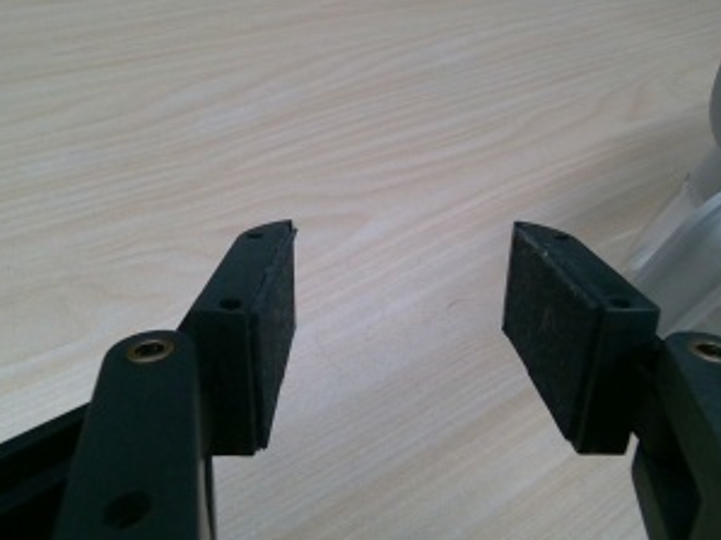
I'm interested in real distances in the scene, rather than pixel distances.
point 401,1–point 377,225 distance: 23.7 cm
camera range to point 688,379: 6.6 cm
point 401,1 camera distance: 39.3 cm
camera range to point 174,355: 7.3 cm
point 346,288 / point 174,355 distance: 14.8 cm
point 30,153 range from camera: 24.5 cm
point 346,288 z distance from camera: 21.9 cm
